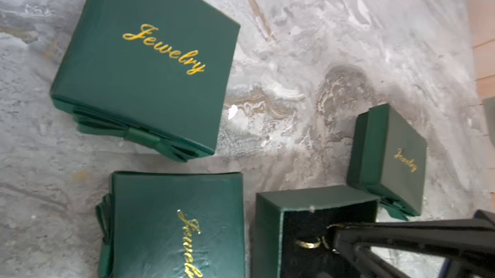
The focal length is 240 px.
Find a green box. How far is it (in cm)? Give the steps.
Location: (386, 171)
Endpoints: (382, 204), (397, 111)
Span in the image = √((397 − 382)² + (204 − 111)²) = 94 px
True span ≈ 9.1 cm
Depth = focal length × true span / span in the image = 240 × 9.1 / 94 = 23.2 cm
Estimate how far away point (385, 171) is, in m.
0.22
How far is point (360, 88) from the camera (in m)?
0.28
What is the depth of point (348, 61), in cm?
27.3
